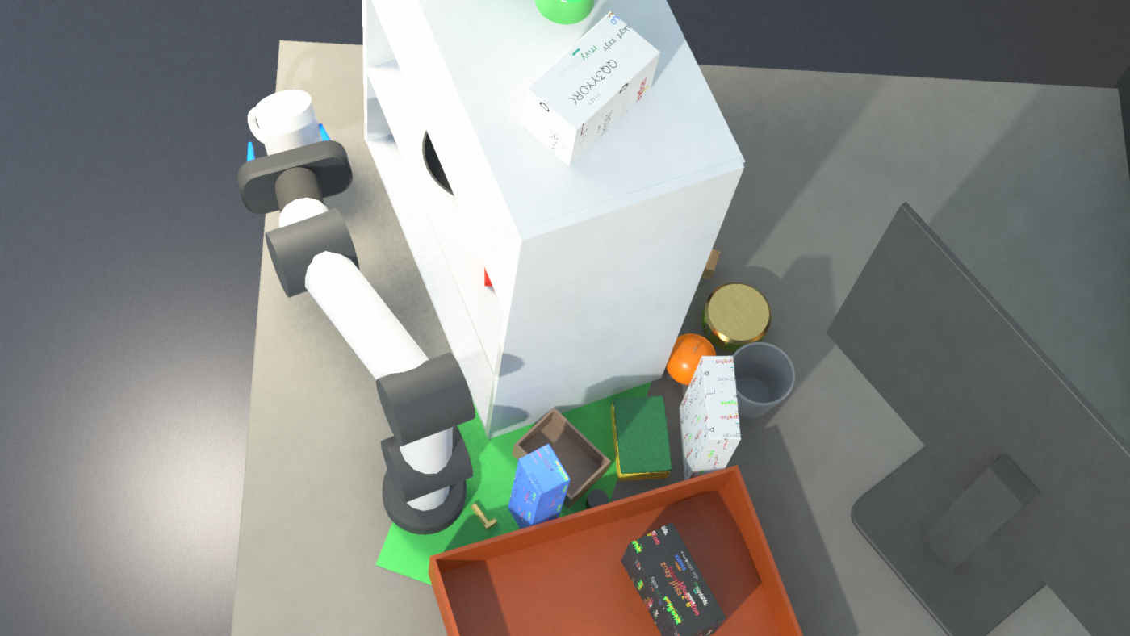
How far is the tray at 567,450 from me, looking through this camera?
Around 2.24 meters.

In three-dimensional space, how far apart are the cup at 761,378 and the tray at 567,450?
Straight line: 0.26 meters.

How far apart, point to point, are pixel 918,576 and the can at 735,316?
About 0.39 meters.

